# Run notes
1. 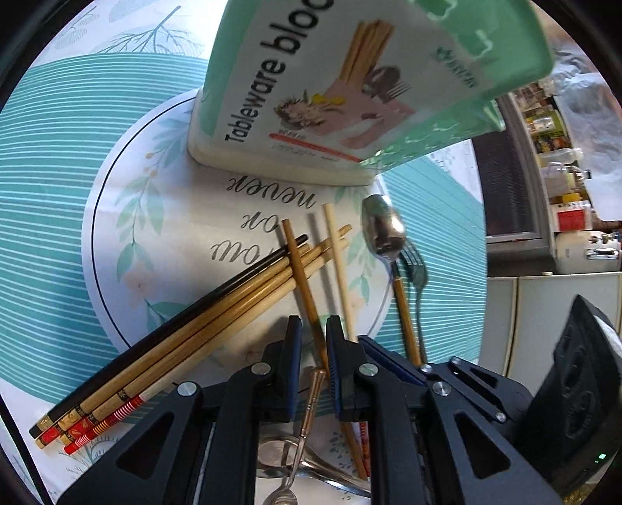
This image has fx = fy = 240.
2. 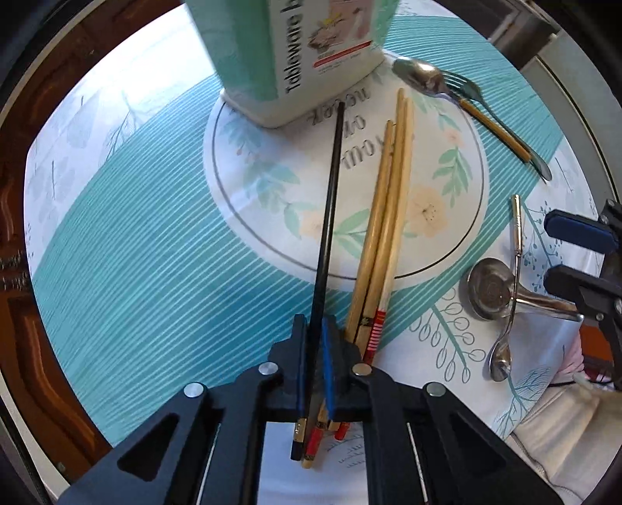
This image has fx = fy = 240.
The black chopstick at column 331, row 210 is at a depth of 6.1 inches.
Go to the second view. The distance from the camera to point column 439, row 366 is 5.9 inches.
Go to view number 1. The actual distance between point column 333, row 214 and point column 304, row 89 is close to 4.0 inches.
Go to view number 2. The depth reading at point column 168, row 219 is 6.2 inches.
